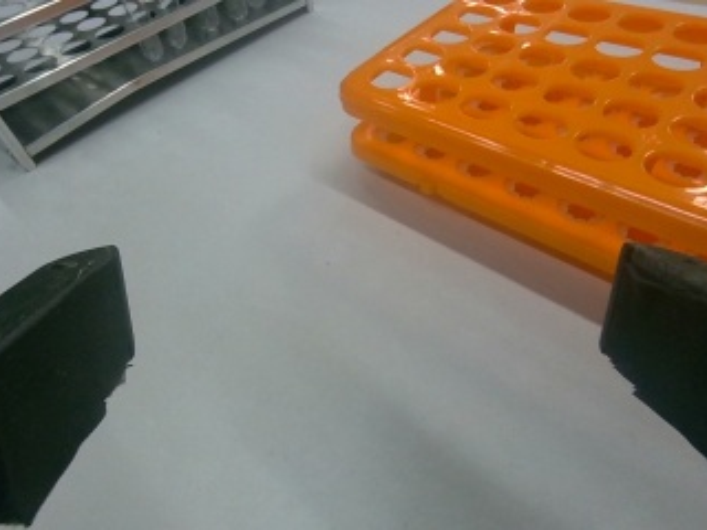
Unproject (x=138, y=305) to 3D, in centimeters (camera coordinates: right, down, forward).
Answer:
(-9.2, 1.7, 20.0)

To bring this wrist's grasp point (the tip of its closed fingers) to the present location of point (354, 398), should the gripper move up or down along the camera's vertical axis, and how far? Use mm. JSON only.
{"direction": "down", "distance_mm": 39}

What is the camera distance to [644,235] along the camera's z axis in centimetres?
16.3

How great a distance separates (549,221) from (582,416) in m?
0.068

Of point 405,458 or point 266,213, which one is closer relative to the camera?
point 405,458

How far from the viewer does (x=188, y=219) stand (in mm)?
232

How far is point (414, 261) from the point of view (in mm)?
202

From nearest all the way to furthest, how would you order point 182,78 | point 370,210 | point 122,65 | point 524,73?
point 524,73, point 370,210, point 122,65, point 182,78

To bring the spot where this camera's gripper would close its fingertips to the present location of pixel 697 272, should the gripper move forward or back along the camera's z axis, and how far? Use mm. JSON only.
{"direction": "back", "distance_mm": 40}

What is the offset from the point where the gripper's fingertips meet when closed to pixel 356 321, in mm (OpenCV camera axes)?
(-2, 15, 73)

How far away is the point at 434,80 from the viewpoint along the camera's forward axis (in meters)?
0.201

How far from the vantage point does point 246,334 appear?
0.186 m

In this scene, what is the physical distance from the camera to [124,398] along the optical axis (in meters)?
0.172

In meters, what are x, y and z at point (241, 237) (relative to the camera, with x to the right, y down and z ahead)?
(-0.052, -0.013, 0.221)

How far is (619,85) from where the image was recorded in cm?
18.5

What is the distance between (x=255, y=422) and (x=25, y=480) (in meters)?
0.105

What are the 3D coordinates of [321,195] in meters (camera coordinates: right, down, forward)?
(-0.016, -0.034, 0.235)

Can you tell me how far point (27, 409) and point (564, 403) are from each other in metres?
0.149

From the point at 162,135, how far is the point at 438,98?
17.0cm

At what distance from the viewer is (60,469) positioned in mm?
67

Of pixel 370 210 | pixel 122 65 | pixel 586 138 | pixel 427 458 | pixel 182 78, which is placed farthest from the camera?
pixel 182 78

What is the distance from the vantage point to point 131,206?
243 millimetres

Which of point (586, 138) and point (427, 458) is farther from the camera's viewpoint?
point (586, 138)

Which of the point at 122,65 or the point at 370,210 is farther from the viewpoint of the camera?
the point at 122,65

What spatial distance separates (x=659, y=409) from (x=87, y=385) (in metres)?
0.091

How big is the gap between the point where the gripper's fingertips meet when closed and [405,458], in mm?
67

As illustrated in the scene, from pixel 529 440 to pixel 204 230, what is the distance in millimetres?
163
